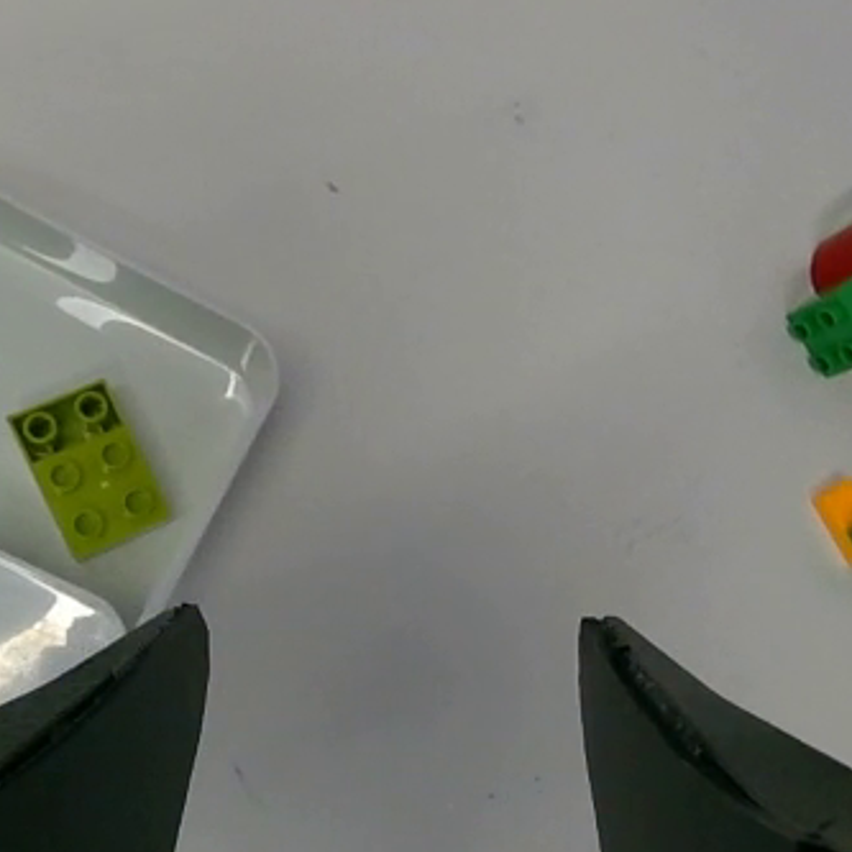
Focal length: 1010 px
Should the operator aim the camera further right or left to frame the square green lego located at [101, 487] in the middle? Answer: Left
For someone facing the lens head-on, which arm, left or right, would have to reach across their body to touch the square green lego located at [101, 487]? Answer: Left
